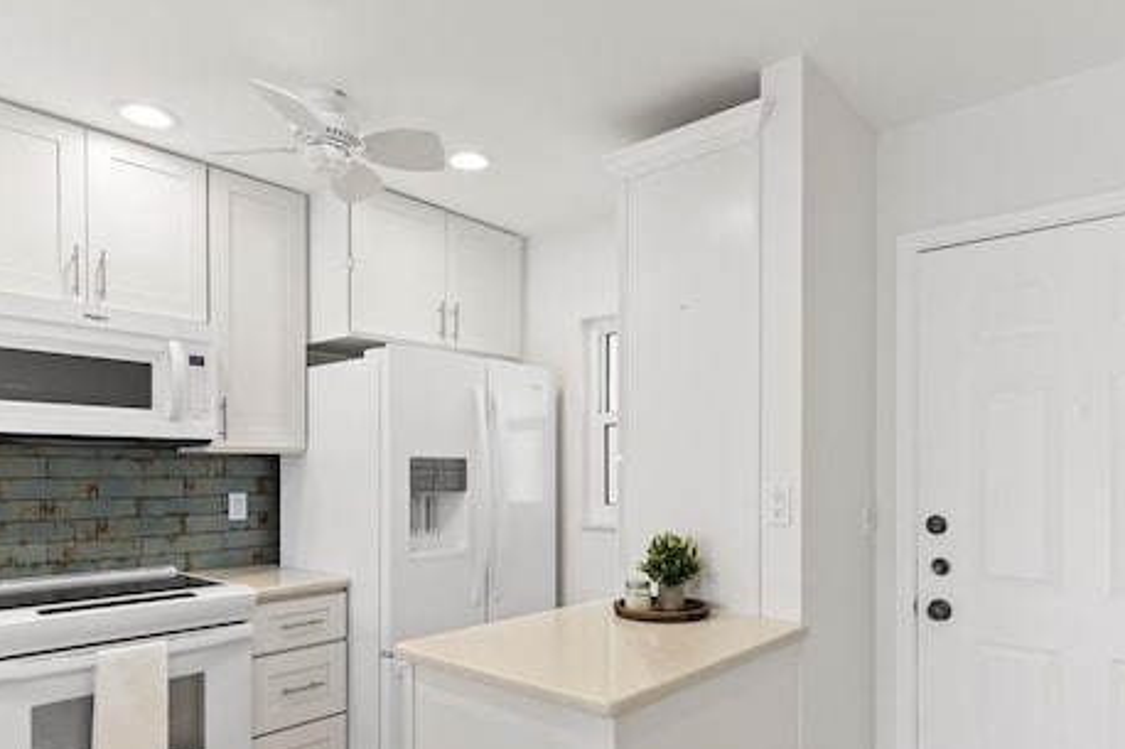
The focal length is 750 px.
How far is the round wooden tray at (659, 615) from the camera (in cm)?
214.5
